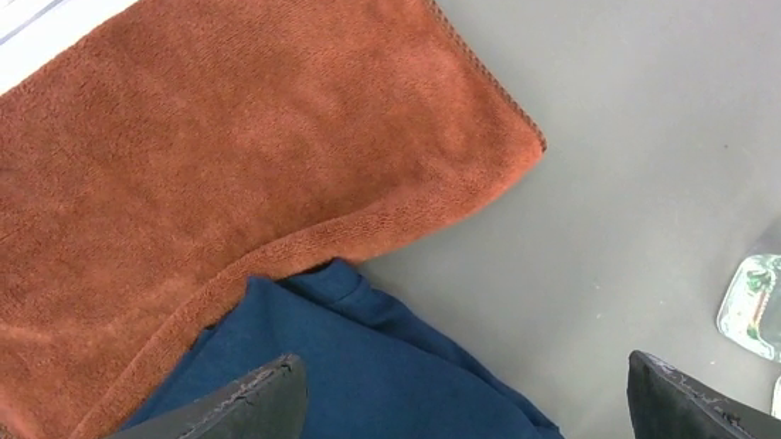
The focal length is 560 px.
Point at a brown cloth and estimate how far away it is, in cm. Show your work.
Location: (281, 115)
Edge pixels: (109, 20), (265, 275)
Span in pixels = √((265 - 109)² + (275 - 20)²) = 299 px
Actual span ≈ 13.4 cm
Depth = focal length × actual span / span in pixels = 560 × 13.4 / 299 = 25.1 cm
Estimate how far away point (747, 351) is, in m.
0.340
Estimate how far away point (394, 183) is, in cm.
27.5
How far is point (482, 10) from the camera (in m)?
0.291
